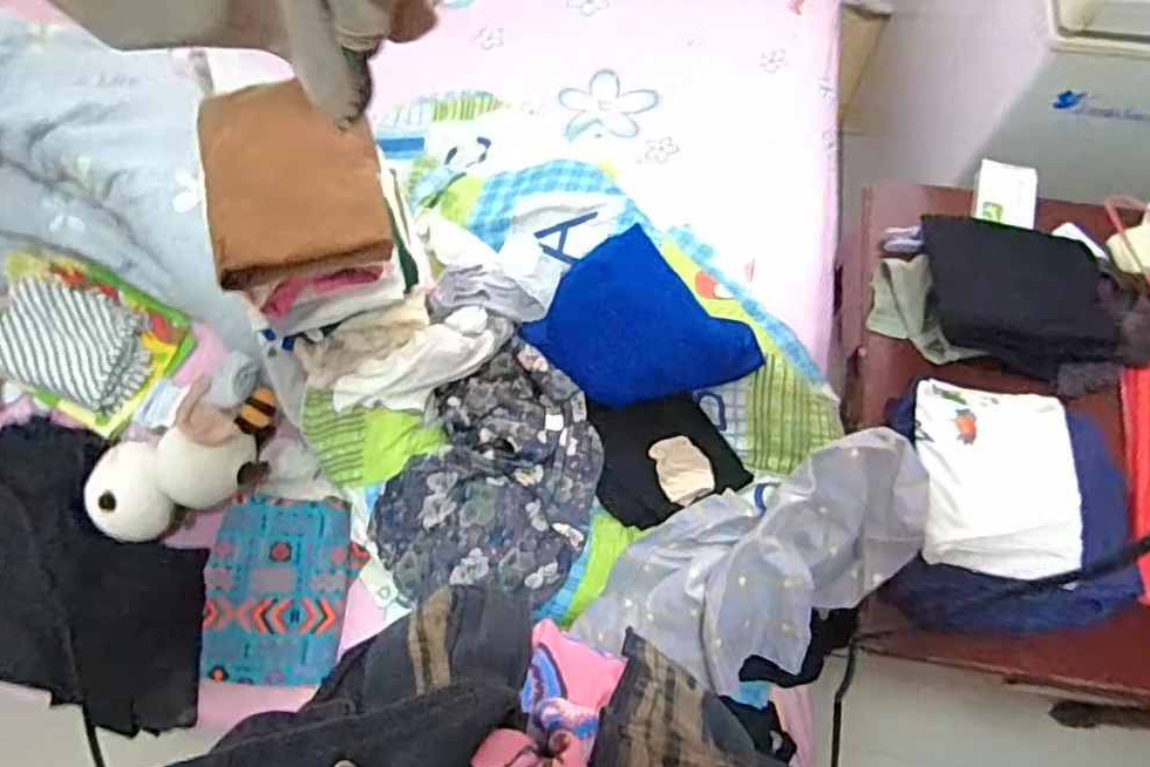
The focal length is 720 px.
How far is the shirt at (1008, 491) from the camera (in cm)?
82.2
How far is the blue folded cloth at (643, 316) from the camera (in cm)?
96.2
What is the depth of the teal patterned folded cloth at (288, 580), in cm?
96.1
